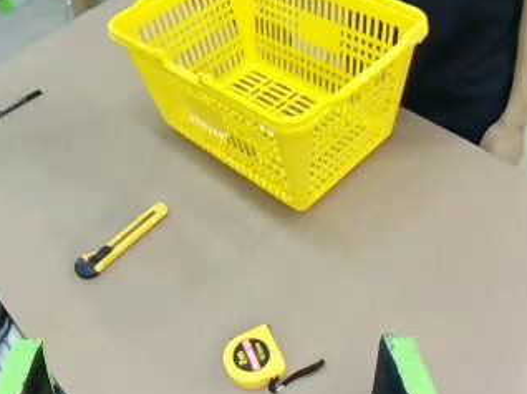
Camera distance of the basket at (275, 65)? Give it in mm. 929mm
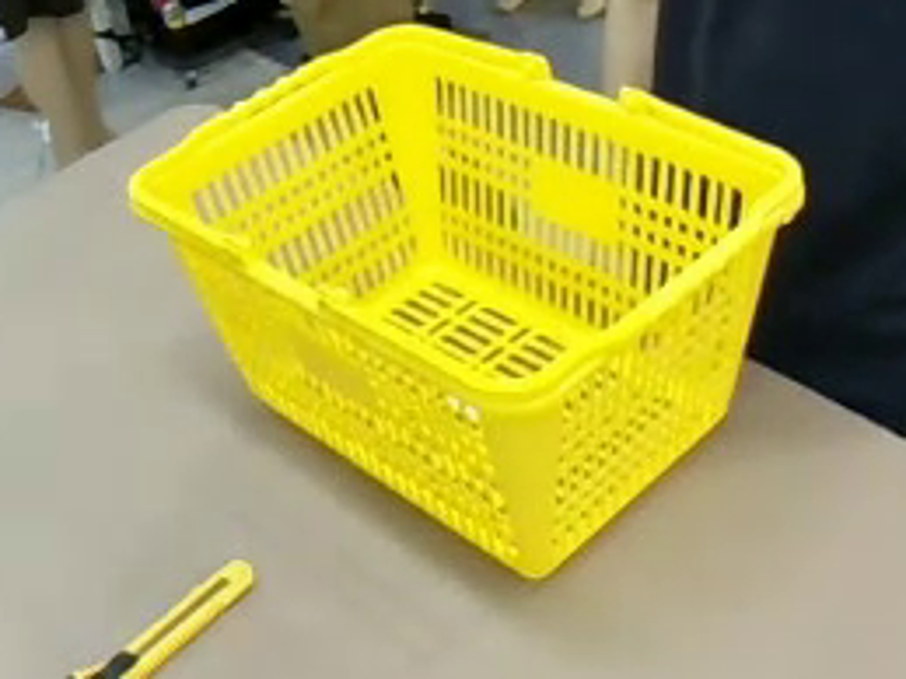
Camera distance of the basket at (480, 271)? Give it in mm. 930mm
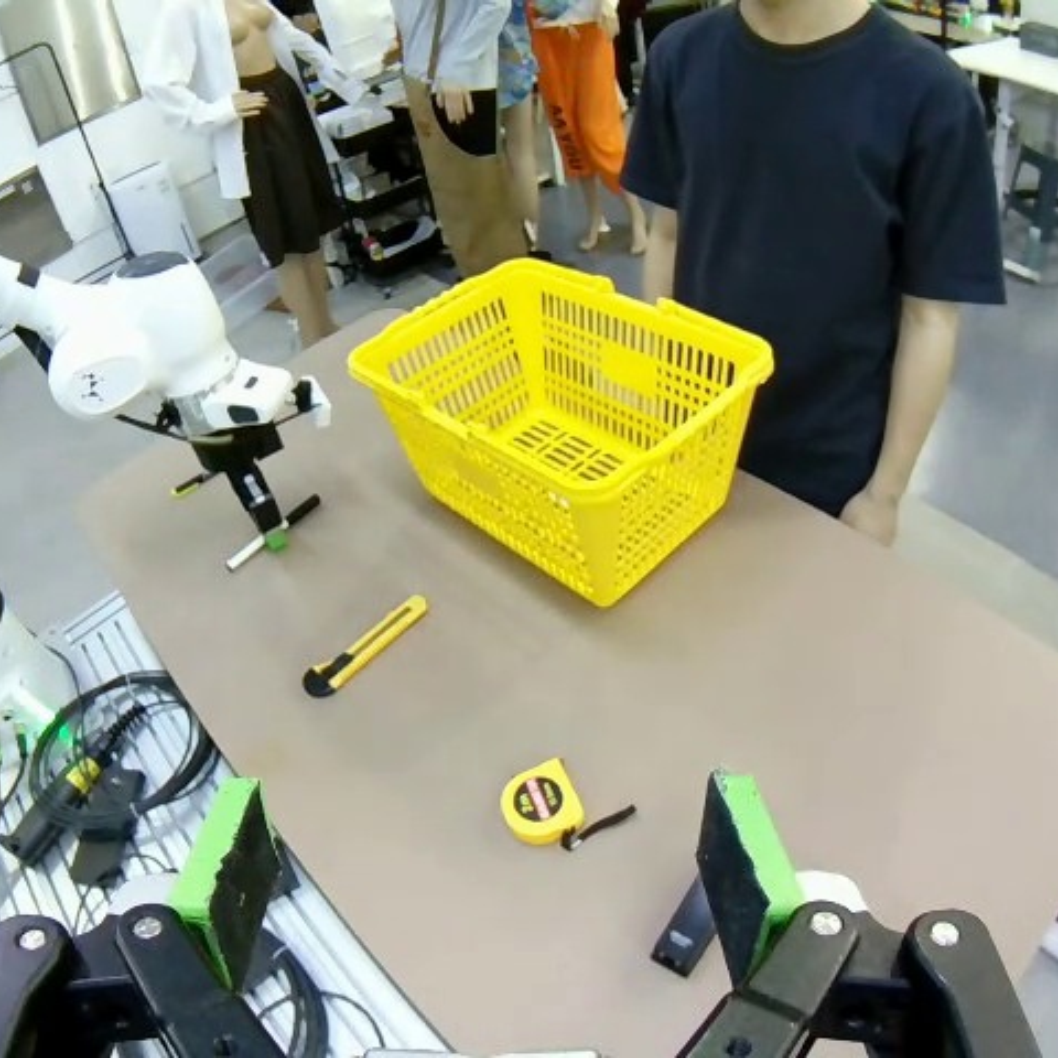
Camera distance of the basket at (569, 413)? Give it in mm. 930mm
